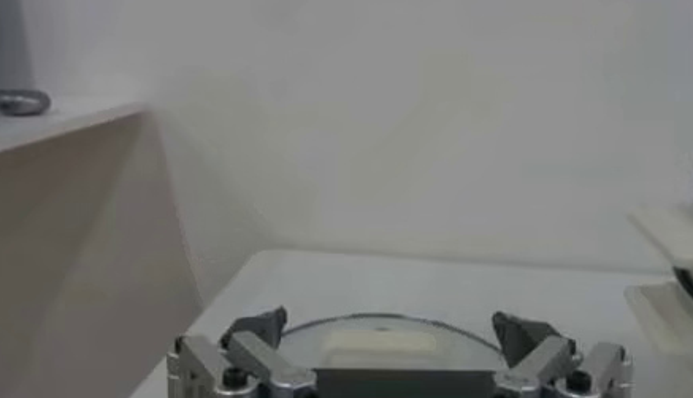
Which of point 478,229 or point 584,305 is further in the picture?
point 478,229

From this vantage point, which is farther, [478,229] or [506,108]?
[478,229]

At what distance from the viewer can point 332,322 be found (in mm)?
556

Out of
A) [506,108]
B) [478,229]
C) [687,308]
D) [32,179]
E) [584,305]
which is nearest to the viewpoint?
[687,308]

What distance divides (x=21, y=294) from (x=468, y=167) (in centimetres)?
75.0

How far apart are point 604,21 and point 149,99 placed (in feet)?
1.947

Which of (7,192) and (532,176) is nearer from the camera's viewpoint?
(532,176)

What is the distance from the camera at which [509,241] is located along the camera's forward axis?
684 millimetres

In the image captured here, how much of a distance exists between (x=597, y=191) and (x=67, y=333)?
33.47 inches

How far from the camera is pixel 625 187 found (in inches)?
24.99

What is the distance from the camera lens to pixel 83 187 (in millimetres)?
795

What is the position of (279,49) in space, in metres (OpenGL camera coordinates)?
(-0.085, 0.192, -0.675)

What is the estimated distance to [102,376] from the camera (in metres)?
0.901

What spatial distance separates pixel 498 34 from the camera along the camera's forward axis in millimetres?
615

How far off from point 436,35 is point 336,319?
0.356m

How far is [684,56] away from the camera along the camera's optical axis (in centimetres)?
58.0

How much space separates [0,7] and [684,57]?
2.912 ft

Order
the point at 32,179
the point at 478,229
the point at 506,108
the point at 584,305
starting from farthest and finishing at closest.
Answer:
the point at 32,179, the point at 478,229, the point at 506,108, the point at 584,305

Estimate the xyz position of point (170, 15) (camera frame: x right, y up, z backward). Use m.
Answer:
(-0.230, 0.241, -0.690)

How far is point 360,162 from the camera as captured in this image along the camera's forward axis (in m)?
0.696

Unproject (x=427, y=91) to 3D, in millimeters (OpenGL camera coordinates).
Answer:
(102, 135, -651)

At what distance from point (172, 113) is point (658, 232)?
62.2 centimetres

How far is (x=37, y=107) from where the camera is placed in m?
0.596
